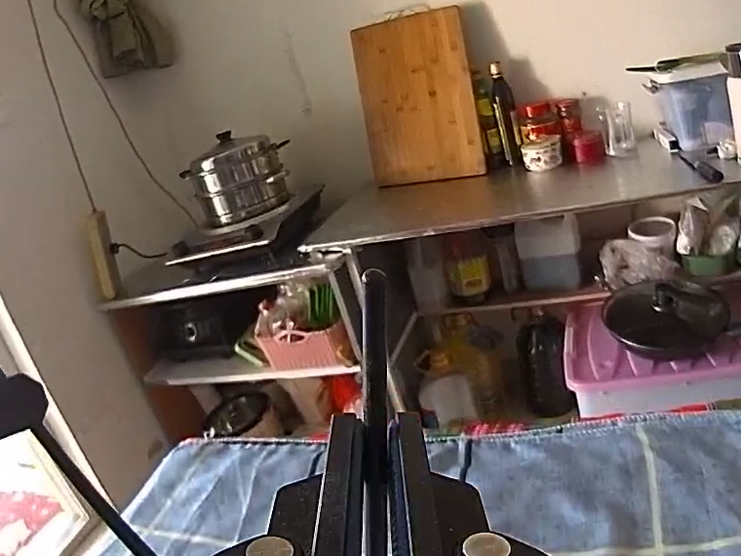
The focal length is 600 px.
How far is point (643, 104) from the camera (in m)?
1.38
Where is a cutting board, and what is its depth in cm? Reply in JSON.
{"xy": [412, 68], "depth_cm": 148.8}
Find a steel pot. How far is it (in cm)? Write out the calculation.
Location: (239, 178)
Endpoints: (194, 193), (278, 157)
Size in pixels = sqrt((278 - 194)^2 + (193 - 157)^2) = 91 px
True size: about 23.8 cm
Distance = focal length * true size / size in pixels = 600 * 23.8 / 91 = 156.9 cm
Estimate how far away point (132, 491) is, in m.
1.58
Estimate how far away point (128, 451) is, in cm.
159.2
